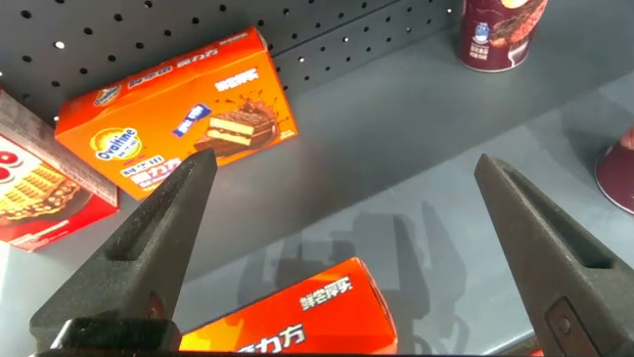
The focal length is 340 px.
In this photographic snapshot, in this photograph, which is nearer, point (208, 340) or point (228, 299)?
point (208, 340)

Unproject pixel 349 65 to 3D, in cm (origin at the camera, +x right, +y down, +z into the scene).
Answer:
(3.6, -12.4, 37.8)

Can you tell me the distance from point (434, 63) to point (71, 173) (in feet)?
1.198

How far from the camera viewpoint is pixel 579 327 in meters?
0.075

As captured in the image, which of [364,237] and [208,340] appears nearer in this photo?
[208,340]

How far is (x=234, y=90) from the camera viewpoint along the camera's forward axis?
0.938 feet

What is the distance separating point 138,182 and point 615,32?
50.2cm

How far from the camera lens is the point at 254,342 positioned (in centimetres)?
13.9

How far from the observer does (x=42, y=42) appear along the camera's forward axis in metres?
0.251

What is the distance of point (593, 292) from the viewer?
0.237ft

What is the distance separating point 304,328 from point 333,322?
0.49 inches

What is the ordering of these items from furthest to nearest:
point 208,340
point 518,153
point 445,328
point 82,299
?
point 518,153
point 445,328
point 208,340
point 82,299

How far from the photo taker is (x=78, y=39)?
0.852 feet

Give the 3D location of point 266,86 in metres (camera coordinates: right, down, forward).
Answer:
(-0.043, -0.079, 0.293)

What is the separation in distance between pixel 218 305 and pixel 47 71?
0.227m

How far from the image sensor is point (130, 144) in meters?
0.286

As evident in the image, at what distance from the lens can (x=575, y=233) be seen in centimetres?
8.7

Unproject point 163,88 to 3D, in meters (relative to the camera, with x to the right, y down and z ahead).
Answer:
(-0.120, -0.070, 0.265)

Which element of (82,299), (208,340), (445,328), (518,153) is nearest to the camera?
(82,299)

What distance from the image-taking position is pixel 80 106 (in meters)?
0.270

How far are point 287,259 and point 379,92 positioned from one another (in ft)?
0.651

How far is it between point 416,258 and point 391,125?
0.136m

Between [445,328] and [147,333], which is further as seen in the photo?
[445,328]
